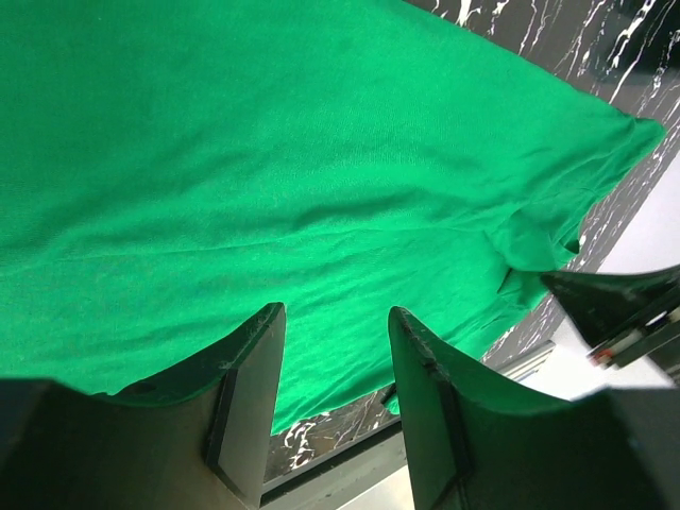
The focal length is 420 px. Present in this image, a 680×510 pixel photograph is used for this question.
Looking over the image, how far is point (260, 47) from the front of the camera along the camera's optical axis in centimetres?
16.1

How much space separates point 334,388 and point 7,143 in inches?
11.28

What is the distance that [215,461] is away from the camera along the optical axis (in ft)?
0.236

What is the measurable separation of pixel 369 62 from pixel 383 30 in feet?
0.049

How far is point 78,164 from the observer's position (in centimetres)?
14.5

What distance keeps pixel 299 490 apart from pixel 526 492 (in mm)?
458

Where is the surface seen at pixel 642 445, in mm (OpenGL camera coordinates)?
(23, -14, -32)

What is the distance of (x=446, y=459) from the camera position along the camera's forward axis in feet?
0.238

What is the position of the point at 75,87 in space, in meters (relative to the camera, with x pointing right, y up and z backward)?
(-0.086, 0.056, -0.133)

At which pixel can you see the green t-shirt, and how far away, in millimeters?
[298, 159], 201 millimeters

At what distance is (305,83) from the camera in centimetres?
18.1

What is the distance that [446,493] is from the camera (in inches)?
2.92

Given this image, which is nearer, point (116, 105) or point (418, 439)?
point (418, 439)

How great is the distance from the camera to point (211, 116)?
0.541 ft

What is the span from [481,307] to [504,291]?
0.106 ft

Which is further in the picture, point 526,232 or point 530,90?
point 526,232

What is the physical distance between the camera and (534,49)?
10.76 inches

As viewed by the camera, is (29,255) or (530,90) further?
(530,90)
